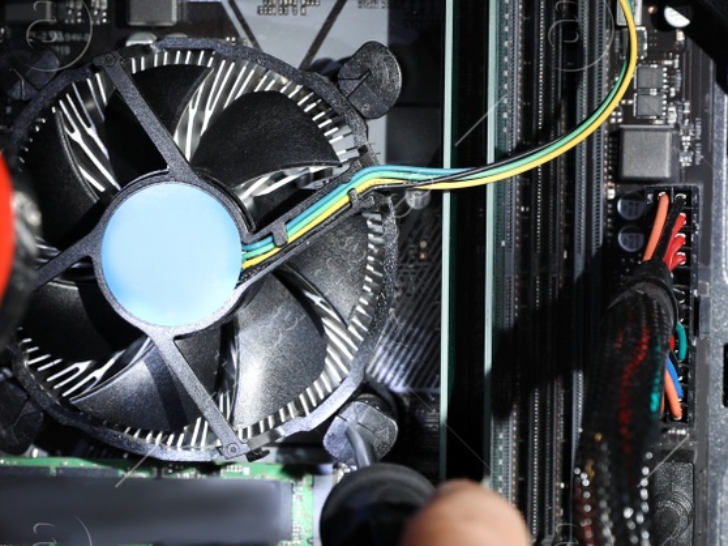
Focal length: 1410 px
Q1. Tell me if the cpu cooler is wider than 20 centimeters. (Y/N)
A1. N

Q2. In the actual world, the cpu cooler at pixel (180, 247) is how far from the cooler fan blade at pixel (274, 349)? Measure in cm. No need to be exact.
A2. 3

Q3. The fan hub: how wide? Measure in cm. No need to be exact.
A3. 3

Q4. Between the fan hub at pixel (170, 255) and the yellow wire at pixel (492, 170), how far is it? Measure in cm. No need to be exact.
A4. 7

